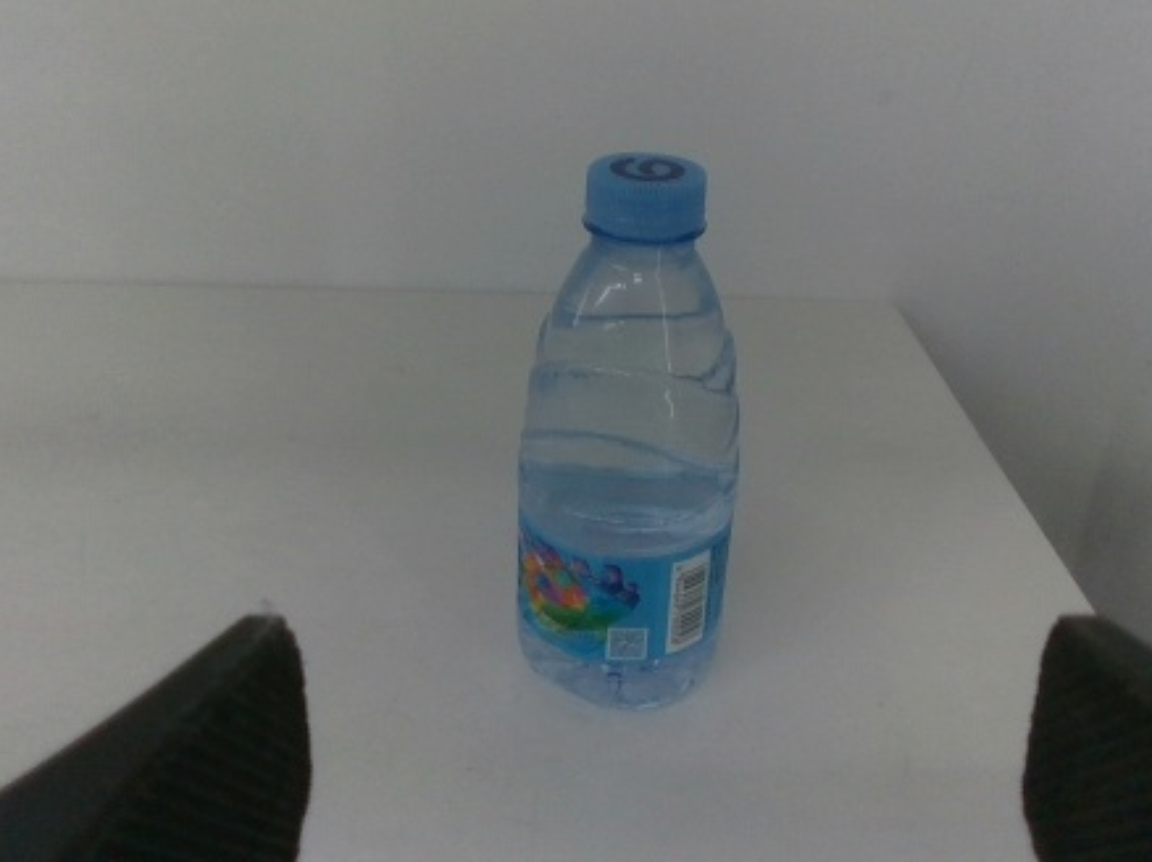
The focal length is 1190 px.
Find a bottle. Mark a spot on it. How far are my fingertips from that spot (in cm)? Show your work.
Where the fingertips would meet: at (663, 715), depth ≈ 11.9 cm
Bottle: at (627, 440), depth ≈ 32.7 cm
Forward = object depth − fingertip depth = 32.7 − 11.9 = 20.8 cm
Right of the fingertips ≈ 0.3 cm
Down from the fingertips ≈ -2.0 cm
Straight-line distance = √(forward² + right² + down²) = √(20.8² + 0.3² + (-2.0)²) = 20.9 cm
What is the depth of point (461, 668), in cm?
38.1
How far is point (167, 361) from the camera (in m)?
0.560
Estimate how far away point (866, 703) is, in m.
0.377
